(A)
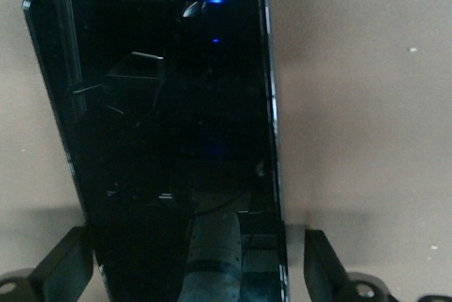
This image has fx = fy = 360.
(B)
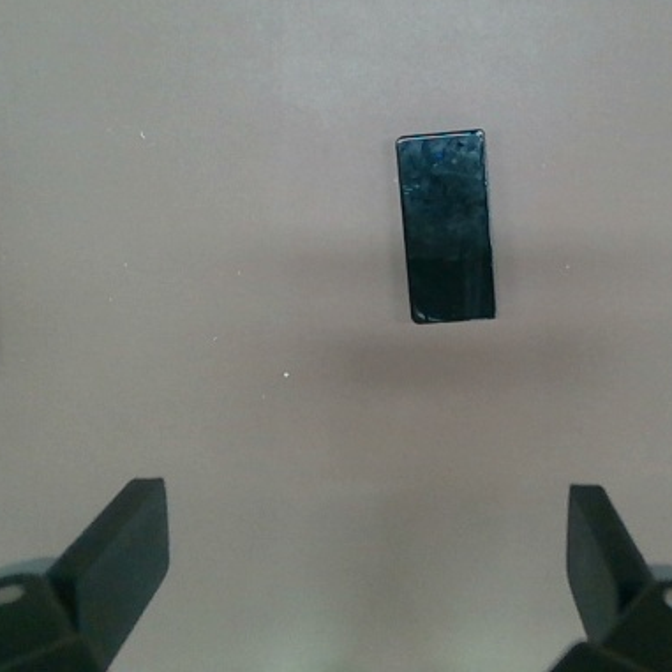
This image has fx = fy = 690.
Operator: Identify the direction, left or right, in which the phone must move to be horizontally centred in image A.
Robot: Right.
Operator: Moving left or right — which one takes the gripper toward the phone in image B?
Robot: Right.
